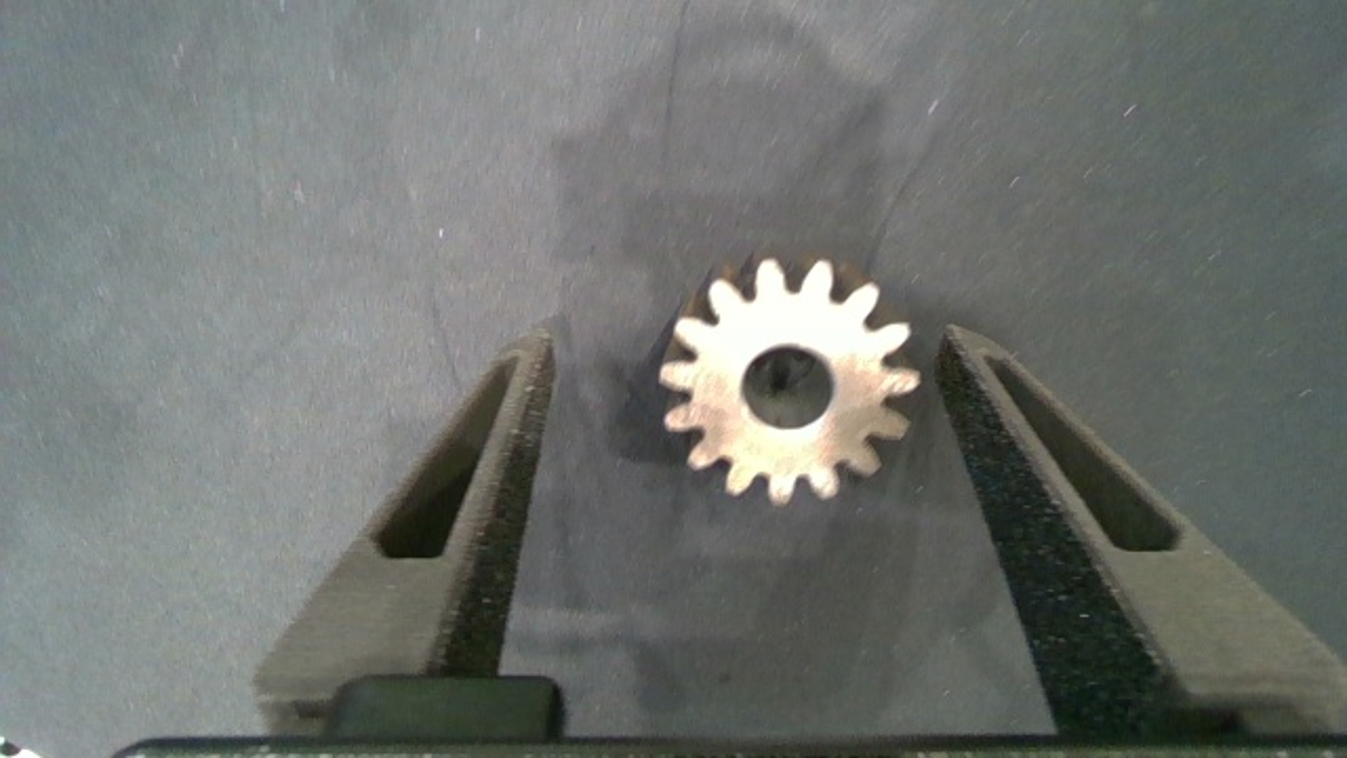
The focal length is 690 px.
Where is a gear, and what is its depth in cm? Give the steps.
Location: (796, 323)
Edge pixels: (661, 382), (918, 382)
Size in pixels = 918 - 661 = 257 px
True size ~ 4.4 cm
Distance = focal length * true size / size in pixels = 690 * 4.4 / 257 = 11.8 cm
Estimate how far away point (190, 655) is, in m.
0.172
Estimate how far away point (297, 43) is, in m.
0.125
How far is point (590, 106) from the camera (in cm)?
12.4
